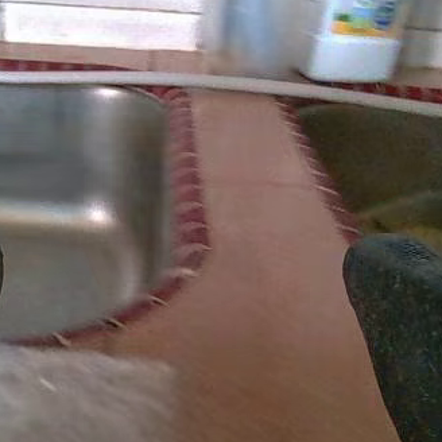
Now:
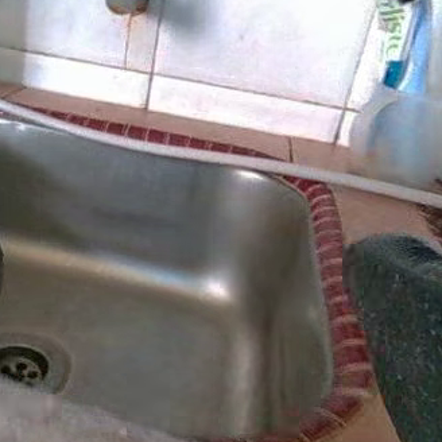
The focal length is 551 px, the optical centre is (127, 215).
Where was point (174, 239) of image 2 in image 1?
[49, 171]
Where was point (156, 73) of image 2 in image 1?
[7, 0]
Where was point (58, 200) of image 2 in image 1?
out of view
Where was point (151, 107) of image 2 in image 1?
[8, 38]
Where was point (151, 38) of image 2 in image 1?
out of view
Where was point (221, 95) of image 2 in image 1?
[77, 15]
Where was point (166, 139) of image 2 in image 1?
[21, 66]
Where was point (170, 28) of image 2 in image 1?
out of view
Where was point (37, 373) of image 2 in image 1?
out of view
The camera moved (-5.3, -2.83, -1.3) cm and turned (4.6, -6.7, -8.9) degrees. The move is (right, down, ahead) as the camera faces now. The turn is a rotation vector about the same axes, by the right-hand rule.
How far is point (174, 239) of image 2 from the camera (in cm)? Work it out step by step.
In image 1: (49, 171)
Lens distortion: small
Without the rotation = (49, 171) rotated by (-4.6, 6.7, 8.9) degrees = (118, 209)
Shift in x = 118 - 174 = -56 px
Pixels from centre = 118 - 127 = -9 px
Depth = (focal length * move right - pixels from centre * move ahead) / shift = (551 * (-5.3) - (-9) * (-1.3)) / (-56) = (-2920.3 - 11.7) / (-56) = -2932 / (-56) = 52.4 cm
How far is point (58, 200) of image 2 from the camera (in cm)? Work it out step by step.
In image 1: out of view, so can't triangulate
Depth: about 53.7 cm
